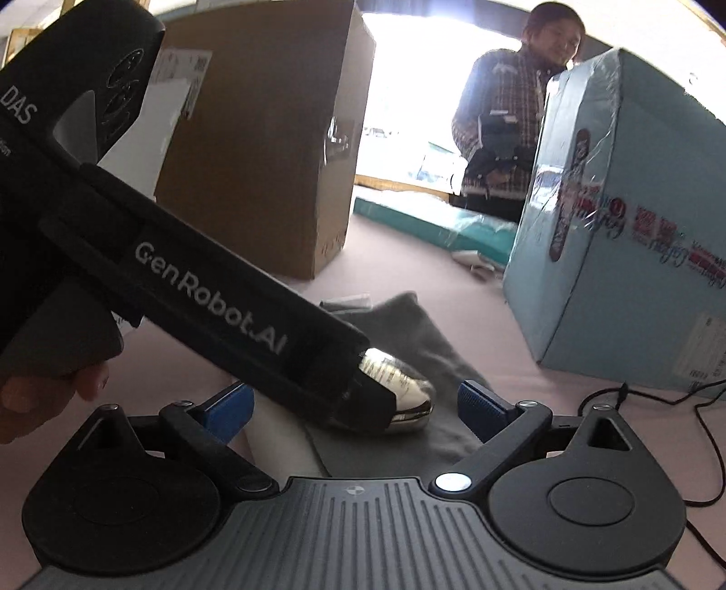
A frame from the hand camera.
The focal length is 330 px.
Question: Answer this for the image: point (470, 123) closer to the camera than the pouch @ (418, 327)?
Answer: No.

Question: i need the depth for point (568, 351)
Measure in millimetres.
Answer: Roughly 251 millimetres.

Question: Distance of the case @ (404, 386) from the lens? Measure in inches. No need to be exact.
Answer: Roughly 6 inches.

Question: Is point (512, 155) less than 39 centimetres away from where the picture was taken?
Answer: No.

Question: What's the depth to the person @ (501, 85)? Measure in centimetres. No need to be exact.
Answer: Roughly 77 centimetres.

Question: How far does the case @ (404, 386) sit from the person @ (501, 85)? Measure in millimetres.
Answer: Roughly 1000 millimetres.

